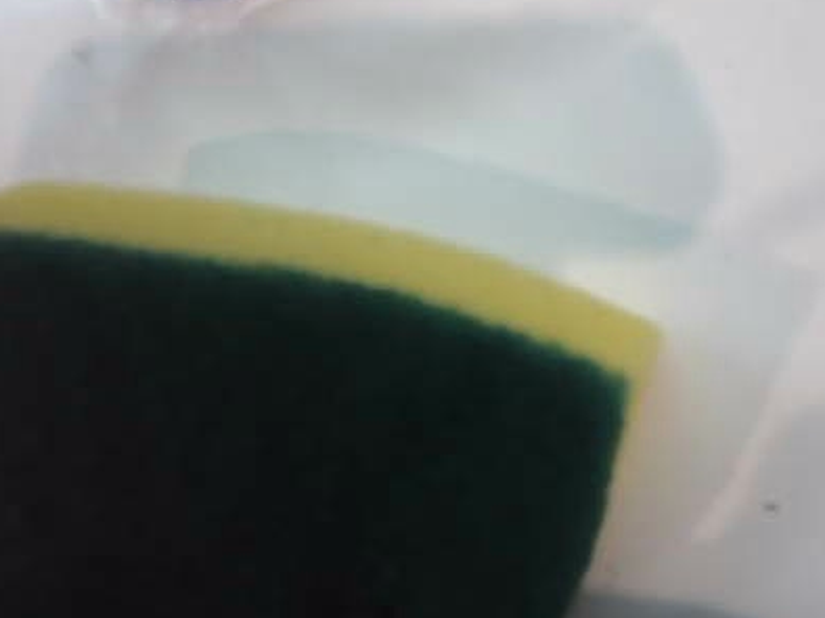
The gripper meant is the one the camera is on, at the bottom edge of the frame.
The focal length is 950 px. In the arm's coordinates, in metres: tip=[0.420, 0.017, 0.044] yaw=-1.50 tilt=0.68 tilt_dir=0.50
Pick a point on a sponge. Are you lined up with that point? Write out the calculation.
Sponge: pixel (199, 430)
Spot straight below the gripper: (469, 587)
Gap right in the picture ≈ -0.033 m
Gap up in the picture ≈ 0.014 m
Picture right, in the arm's axes = (cos(yaw), sin(yaw)) = (cos(-1.50), sin(-1.50)) = (0.071, -0.997)
Picture up, in the arm's axes = (-sin(yaw), cos(yaw)) = (0.997, 0.071)
Move = gap right × picture right + gap up × picture up = -0.033 × (0.071, -0.997) + 0.014 × (0.997, 0.071) = (0.012, 0.034) m
New position = tip + move = (0.420, 0.017) + (0.012, 0.034) = (0.432, 0.051) m
Length of the move = √(0.012² + 0.034²) = 0.036 m
Lined up (within 0.02 m)? 0.036 ≥ 0.02, so no
